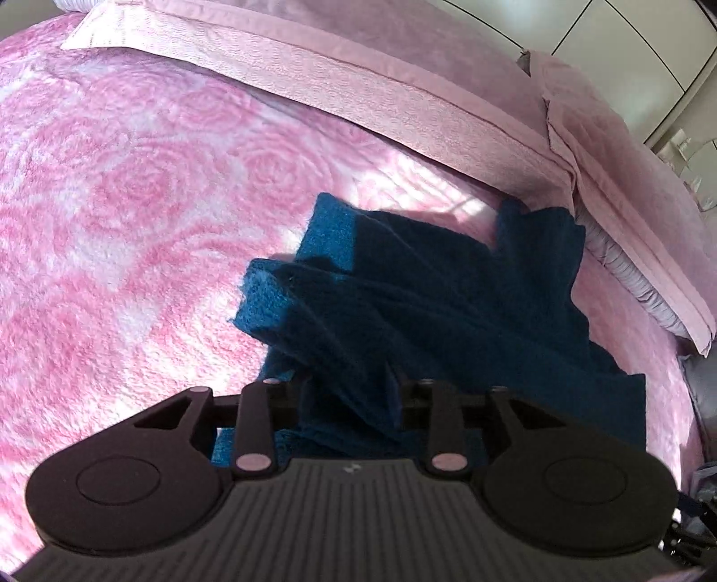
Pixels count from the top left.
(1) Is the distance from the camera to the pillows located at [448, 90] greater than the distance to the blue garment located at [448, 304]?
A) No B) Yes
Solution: B
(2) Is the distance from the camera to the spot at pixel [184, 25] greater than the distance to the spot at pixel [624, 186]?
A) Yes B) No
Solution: B
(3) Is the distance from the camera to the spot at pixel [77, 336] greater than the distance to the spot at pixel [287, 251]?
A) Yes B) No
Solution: B
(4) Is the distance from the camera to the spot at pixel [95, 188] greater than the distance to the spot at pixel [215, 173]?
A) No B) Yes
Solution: A
